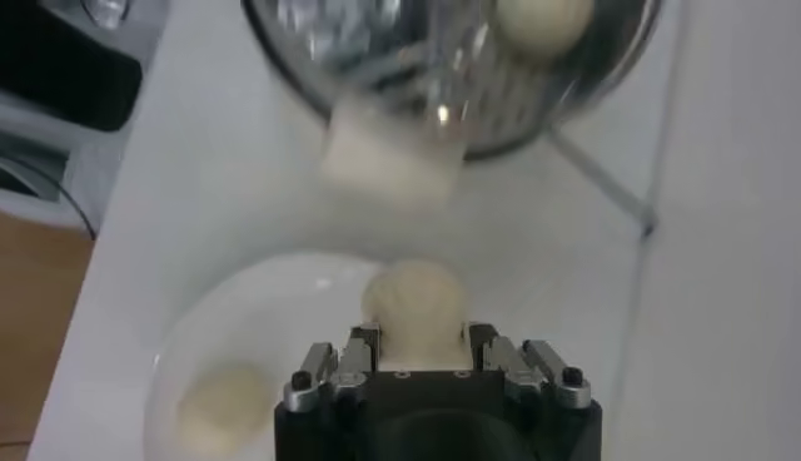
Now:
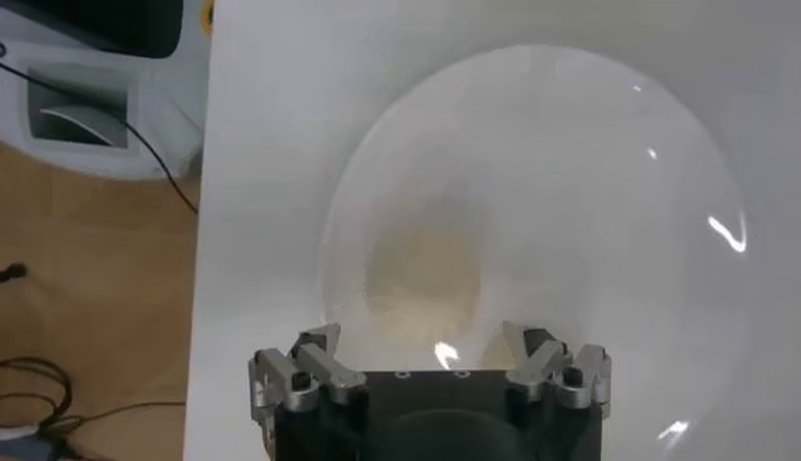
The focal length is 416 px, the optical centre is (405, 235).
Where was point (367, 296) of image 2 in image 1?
[184, 410]
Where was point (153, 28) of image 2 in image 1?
[105, 108]
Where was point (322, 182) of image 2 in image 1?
[168, 320]
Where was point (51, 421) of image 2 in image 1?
out of view
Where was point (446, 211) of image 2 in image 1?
[257, 353]
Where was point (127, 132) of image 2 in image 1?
[59, 191]
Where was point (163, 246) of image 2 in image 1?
[77, 287]
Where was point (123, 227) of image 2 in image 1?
[40, 264]
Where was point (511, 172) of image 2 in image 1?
[310, 330]
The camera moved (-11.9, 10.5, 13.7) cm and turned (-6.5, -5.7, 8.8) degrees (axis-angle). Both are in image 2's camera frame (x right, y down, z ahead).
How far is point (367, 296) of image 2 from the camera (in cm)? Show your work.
Same point in image 1: (184, 410)
Lens distortion: small
Corrected for the turn = (184, 410) rotated by (6.5, 5.7, -8.8) degrees = (265, 377)
Disparity in x = 265 - 367 = -102 px
Pixels from centre = 265 - 405 = -140 px
Depth = (focal length * move right - pixels from centre * move ahead) / disparity = (416 * (-11.9) - (-140) * 13.7) / (-102) = (-4950.4 - (-1918)) / (-102) = -3032.4 / (-102) = 29.7 cm
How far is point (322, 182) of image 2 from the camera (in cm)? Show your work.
Same point in image 1: (168, 320)
Lens distortion: small
Corrected for the turn = (168, 320) rotated by (6.5, 5.7, -8.8) degrees = (235, 299)
Disparity in y = 299 - 182 = 117 px
Pixels from centre = 299 - 235 = 64 px
Depth = (focal length * move down - pixels from centre * move ahead) / disparity = (416 * 10.5 - 64 * 13.7) / 117 = (4368 - 876.8) / 117 = 3491.2 / 117 = 29.8 cm
